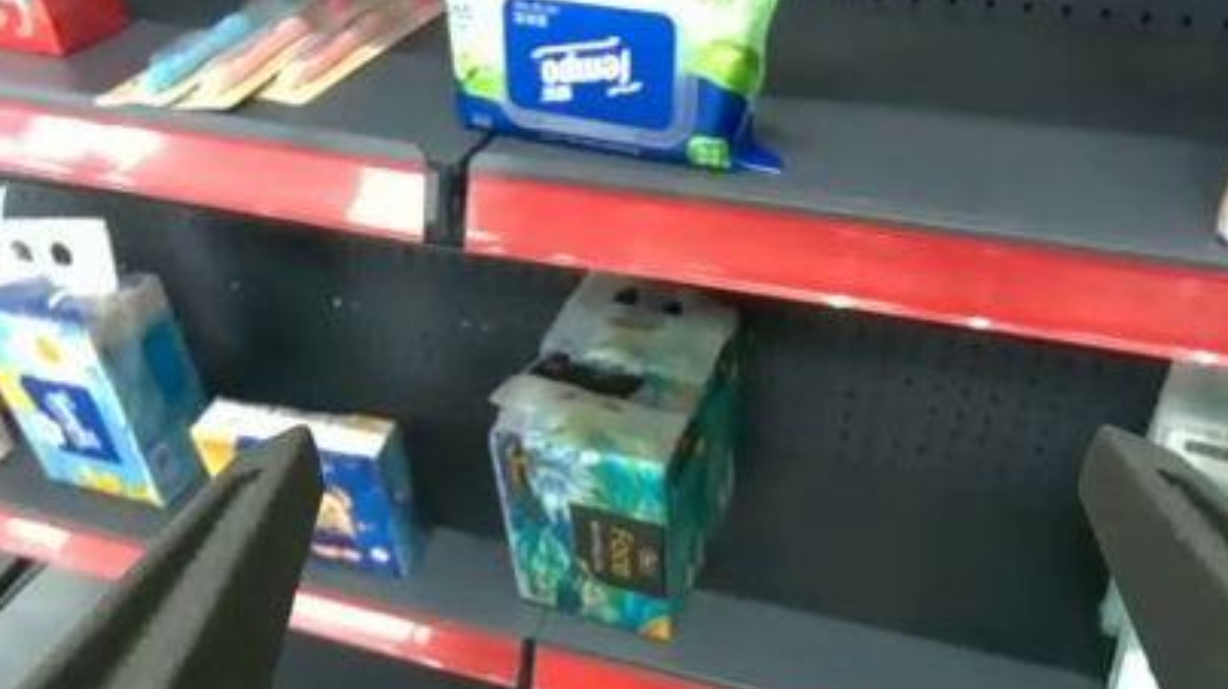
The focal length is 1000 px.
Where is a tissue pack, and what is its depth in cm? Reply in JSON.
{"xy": [89, 364], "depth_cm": 74.7}
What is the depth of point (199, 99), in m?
0.553
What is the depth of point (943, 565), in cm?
81.9
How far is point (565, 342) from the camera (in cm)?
72.4
